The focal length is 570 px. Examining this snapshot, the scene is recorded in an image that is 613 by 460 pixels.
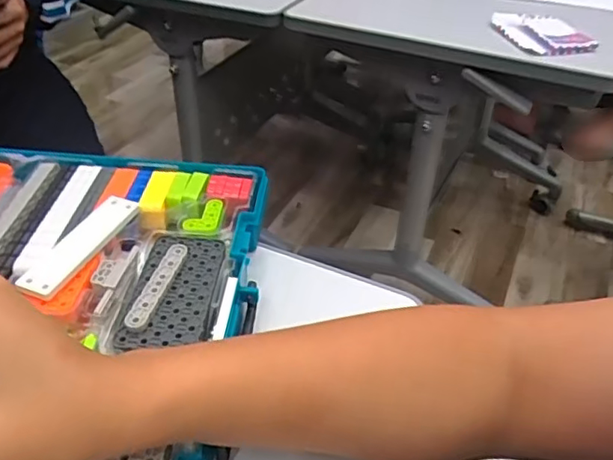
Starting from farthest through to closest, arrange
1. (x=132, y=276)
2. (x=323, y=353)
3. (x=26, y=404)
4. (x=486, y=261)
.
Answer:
(x=486, y=261), (x=132, y=276), (x=323, y=353), (x=26, y=404)

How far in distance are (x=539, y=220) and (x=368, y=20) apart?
65.8 cm

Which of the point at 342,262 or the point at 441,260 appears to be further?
the point at 441,260

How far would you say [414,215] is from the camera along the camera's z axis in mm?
1681

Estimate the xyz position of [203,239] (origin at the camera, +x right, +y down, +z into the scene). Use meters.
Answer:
(-0.073, 0.007, 0.399)

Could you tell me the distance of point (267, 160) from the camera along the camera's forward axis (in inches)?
63.32

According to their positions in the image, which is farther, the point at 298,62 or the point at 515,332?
the point at 298,62

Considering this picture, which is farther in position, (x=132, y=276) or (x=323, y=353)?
(x=132, y=276)

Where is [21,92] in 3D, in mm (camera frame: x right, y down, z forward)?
(-491, -237, 966)

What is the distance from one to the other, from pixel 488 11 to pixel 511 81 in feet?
1.051

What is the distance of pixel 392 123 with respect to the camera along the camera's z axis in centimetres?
166.1

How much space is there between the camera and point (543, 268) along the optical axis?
1.301 meters

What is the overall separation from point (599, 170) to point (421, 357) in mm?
1459

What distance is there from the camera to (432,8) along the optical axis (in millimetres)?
1017

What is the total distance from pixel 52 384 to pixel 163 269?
0.159 meters

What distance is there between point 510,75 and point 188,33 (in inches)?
22.31

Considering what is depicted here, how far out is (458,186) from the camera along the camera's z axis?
4.913ft

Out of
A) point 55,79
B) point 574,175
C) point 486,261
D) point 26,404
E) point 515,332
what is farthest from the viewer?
point 574,175

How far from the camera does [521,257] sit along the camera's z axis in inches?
51.81

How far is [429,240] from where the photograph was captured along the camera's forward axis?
54.94 inches

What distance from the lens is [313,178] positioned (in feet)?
5.462

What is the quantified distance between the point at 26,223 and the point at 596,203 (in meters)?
1.371

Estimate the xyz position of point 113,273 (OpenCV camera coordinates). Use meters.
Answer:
(-0.127, 0.029, 0.371)
